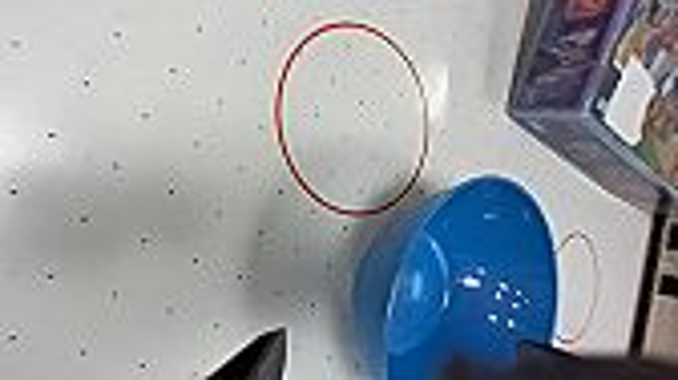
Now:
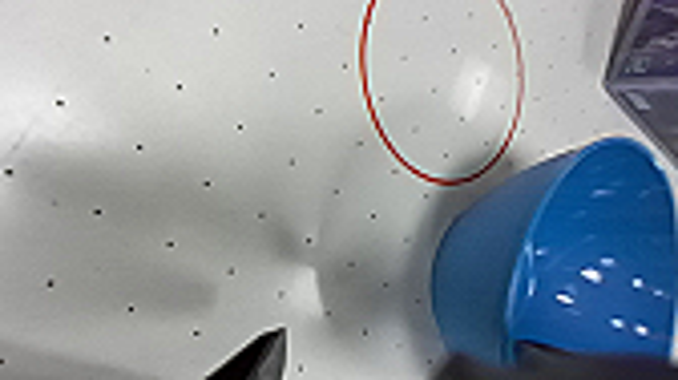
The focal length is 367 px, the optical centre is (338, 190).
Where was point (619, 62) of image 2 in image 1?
[517, 93]
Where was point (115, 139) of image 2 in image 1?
[61, 215]
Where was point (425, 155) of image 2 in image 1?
[342, 193]
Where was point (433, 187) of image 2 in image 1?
[352, 219]
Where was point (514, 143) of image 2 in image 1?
[425, 171]
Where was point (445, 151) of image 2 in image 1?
[360, 187]
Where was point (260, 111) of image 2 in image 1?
[188, 175]
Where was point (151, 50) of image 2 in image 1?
[88, 138]
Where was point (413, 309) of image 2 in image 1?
[340, 323]
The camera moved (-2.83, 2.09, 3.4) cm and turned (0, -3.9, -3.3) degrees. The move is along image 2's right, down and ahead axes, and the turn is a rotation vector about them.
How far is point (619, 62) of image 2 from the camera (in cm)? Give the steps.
In image 1: (517, 93)
Lens distortion: small
With the camera's turn undone = (517, 93) rotated by (0, 3.9, 3.3) degrees = (555, 101)
Disparity in x = 555 - 619 = -64 px
Pixels from centre = 555 - 338 = 217 px
Depth = (focal length × move right - pixels from centre × move ahead) / disparity = (367 × (-2.83) - 217 × 3.4) / (-64) = (-1038.61 - 737.8) / (-64) = -1776.41 / (-64) = 27.8 cm
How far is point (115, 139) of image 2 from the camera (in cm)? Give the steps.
In image 1: (61, 215)
Lens distortion: small
With the camera's turn undone = (61, 215) rotated by (0, 3.9, 3.3) degrees = (97, 199)
Disparity in y = 199 - 139 = 60 px
Pixels from centre = 199 - 190 = 9 px
Depth = (focal length × move down - pixels from centre × move ahead) / disparity = (367 × 2.09 - 9 × 3.4) / 60 = (767.03 - 30.6) / 60 = 736.43 / 60 = 12.3 cm
